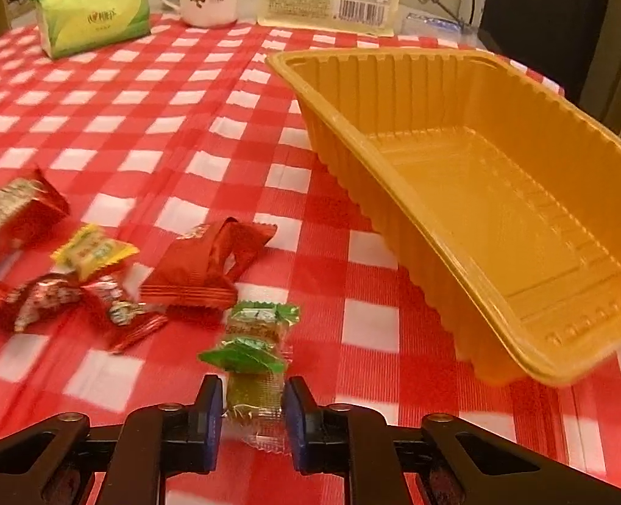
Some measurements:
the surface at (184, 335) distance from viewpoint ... 7.8 inches.
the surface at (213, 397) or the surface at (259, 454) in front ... The surface at (213, 397).
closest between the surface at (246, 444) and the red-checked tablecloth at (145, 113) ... The surface at (246, 444).
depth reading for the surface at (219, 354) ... 5.5 inches.
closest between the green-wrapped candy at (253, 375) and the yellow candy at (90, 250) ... The green-wrapped candy.
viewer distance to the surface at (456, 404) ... 7.4 inches.
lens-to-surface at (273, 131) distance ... 13.4 inches.
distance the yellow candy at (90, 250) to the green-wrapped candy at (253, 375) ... 4.9 inches.
